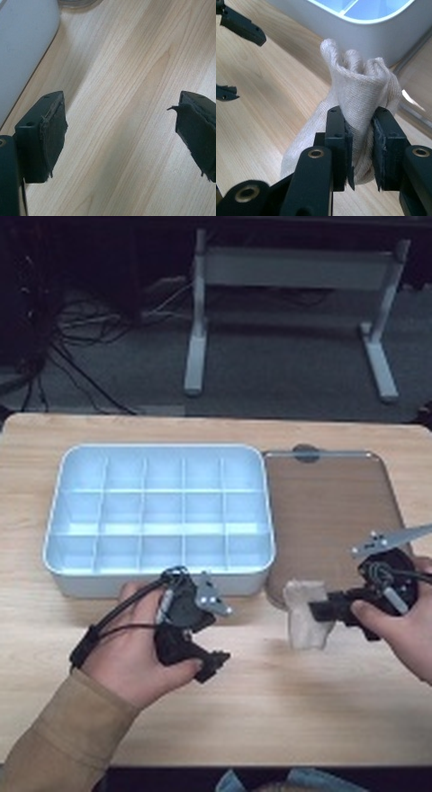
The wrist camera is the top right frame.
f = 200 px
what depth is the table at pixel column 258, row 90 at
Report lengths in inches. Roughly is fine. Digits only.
11
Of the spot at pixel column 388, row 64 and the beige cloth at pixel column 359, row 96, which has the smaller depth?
beige cloth at pixel column 359, row 96
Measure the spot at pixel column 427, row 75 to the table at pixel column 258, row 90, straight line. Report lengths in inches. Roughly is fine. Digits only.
8
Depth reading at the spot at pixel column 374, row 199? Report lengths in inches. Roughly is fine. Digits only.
7
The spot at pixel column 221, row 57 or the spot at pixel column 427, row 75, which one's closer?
spot at pixel column 427, row 75
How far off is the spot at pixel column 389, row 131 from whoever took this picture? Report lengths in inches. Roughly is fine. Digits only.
3
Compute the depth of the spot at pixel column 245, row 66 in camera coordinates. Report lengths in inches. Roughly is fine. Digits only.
12
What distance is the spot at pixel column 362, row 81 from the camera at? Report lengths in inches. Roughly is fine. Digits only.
3
